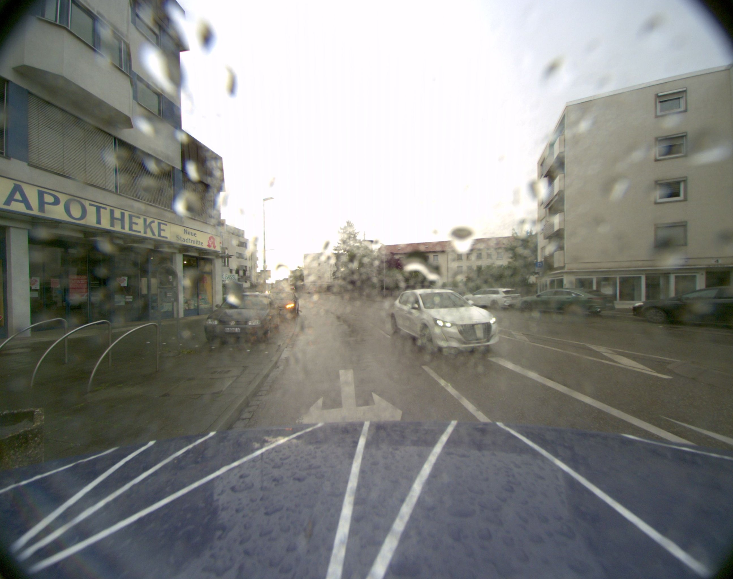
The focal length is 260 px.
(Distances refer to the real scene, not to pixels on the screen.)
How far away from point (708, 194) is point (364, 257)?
34987 millimetres

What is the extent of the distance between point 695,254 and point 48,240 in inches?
1230

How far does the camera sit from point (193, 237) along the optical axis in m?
12.6

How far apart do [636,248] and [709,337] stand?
12.0m

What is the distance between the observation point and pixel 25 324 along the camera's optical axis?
7.21 meters

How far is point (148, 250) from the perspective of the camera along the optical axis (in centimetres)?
1055

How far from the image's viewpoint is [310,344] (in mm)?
8029

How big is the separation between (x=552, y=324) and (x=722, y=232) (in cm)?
1479

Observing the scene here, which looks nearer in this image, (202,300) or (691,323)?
(691,323)

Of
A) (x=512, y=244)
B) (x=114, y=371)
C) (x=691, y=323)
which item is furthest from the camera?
(x=512, y=244)

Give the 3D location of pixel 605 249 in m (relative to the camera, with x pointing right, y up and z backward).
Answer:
(16.10, 2.90, -17.42)

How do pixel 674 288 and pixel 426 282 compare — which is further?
pixel 426 282

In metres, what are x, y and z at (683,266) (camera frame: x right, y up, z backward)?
(19.67, 1.60, -16.03)

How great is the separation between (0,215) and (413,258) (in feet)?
179

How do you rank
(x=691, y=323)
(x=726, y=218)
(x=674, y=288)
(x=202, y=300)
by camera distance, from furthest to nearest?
(x=674, y=288) > (x=726, y=218) > (x=202, y=300) > (x=691, y=323)

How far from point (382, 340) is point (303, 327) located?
4472 mm

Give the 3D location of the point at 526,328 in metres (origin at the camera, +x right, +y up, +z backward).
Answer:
(5.87, -1.33, -9.56)

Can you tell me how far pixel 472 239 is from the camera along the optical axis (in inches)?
2227

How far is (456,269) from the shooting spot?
178 feet

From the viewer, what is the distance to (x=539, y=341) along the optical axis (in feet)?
23.8

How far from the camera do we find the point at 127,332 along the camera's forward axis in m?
9.15

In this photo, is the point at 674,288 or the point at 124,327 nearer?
the point at 124,327

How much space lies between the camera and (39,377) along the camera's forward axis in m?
4.64
